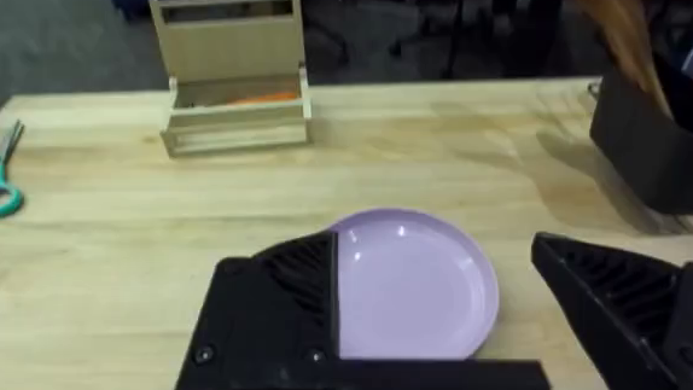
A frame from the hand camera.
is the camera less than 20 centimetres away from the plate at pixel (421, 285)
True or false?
False
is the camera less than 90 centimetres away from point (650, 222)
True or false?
True
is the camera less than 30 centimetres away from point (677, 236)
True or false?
False
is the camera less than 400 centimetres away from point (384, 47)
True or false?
True
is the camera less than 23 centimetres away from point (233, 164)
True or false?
False
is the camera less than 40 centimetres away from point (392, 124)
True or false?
False
